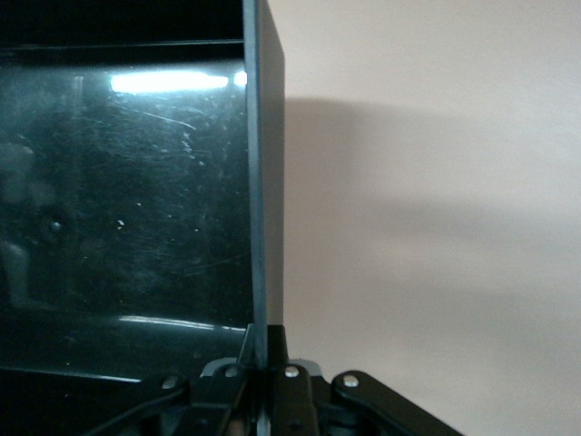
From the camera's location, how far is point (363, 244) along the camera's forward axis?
311 mm

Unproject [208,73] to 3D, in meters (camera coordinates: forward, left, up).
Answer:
(0.194, 0.047, 0.081)

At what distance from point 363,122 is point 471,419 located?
0.298m

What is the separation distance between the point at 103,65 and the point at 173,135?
5.4 centimetres

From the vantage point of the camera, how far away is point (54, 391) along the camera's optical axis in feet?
0.723

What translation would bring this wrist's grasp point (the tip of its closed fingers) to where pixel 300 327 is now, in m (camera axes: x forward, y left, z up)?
(0.172, -0.018, -0.044)

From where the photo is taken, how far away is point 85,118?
205mm

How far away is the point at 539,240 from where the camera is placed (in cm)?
29.1

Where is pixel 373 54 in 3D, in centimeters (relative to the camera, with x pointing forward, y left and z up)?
(27.6, -6.4, 13.0)

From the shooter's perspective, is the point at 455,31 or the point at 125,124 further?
the point at 455,31

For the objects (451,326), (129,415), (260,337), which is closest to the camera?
(129,415)

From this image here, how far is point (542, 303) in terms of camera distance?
302 millimetres

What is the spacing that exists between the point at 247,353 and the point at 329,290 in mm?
199

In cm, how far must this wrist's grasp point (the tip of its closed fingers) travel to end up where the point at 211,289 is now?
7.4

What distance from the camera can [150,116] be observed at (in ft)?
0.662

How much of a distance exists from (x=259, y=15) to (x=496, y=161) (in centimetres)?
25.0

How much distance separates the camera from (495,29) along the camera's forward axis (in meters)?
0.262

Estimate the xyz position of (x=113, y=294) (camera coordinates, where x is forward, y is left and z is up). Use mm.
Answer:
(229, 117, -49)

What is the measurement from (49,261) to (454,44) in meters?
0.329

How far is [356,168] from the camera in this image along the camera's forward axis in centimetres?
29.7

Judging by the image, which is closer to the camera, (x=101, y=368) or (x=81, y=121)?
(x=81, y=121)

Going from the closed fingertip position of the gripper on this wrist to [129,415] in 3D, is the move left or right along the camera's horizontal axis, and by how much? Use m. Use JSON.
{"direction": "left", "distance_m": 0.034}

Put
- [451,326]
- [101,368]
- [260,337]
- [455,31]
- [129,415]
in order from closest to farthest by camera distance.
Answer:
[129,415]
[260,337]
[101,368]
[455,31]
[451,326]

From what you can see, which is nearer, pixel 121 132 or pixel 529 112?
pixel 121 132

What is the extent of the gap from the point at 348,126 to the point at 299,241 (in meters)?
0.108

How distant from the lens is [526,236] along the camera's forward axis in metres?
0.291

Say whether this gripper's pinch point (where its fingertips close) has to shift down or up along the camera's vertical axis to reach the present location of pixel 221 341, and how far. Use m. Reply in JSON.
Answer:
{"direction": "down", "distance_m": 0.020}
